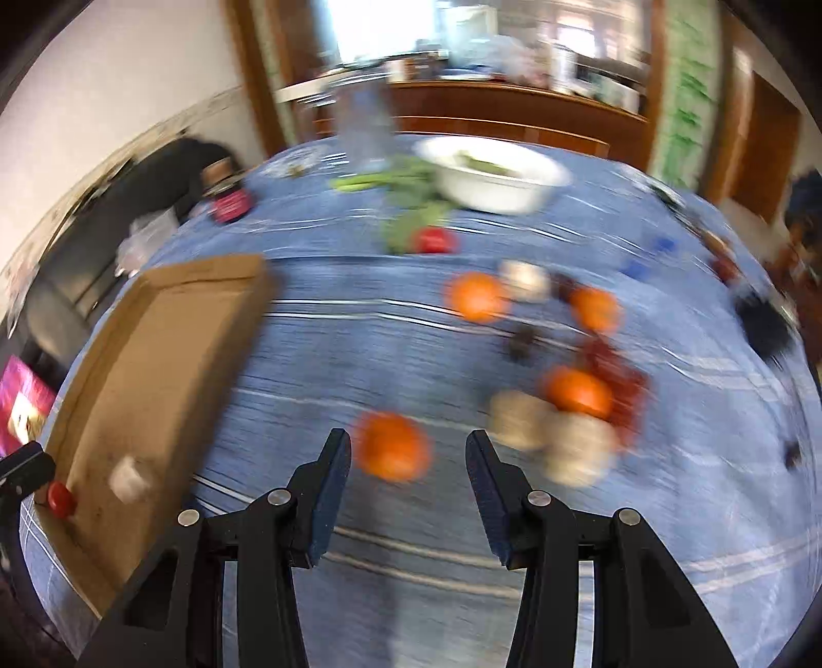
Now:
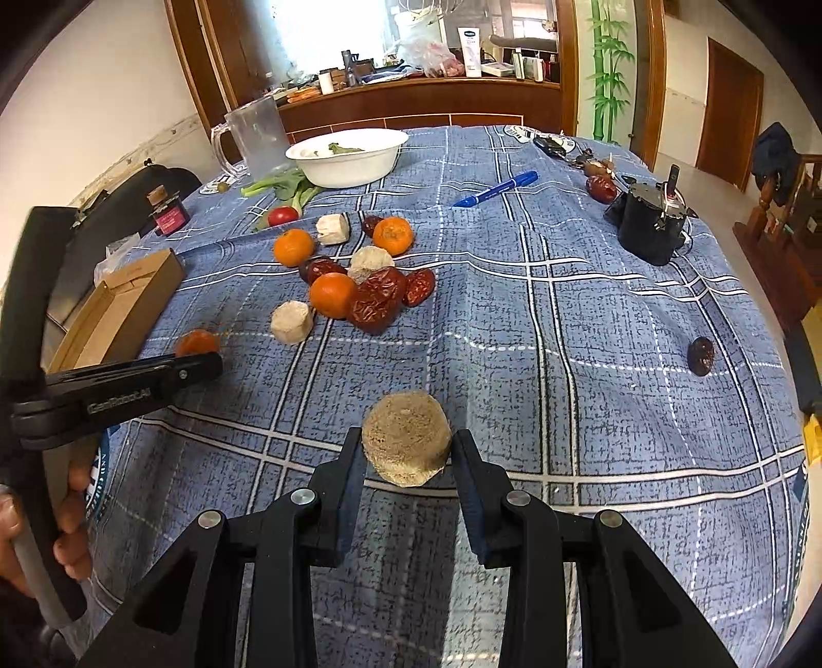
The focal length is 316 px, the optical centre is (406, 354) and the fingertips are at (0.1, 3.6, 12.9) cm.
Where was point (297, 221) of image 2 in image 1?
[464, 256]
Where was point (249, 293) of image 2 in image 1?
[420, 354]
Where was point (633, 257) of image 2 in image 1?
[757, 357]
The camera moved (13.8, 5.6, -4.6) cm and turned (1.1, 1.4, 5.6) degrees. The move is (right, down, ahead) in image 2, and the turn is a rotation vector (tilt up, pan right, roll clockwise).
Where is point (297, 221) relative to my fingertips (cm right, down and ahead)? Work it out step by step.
Same point in image 1: (464, 256)
Lens distortion: too large to triangulate
Estimated depth ≈ 27.2 cm
Right of the camera ≈ -10.4 cm
Down from the camera ≈ -12.8 cm
From the fingertips = (right, down, depth) − fingertips = (-10.4, -12.8, 27.2) − (0.1, 3.6, 12.9) = (-10.5, -16.4, 14.3) cm
Between the fingers? no
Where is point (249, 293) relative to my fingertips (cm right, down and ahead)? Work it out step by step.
Same point in image 1: (420, 354)
Lens distortion: too large to triangulate
Estimated depth ≈ 24.3 cm
Right of the camera ≈ -13.3 cm
Down from the camera ≈ -5.2 cm
From the fingertips = (right, down, depth) − fingertips = (-13.3, -5.2, 24.3) − (0.1, 3.6, 12.9) = (-13.4, -8.8, 11.4) cm
Between the fingers? no
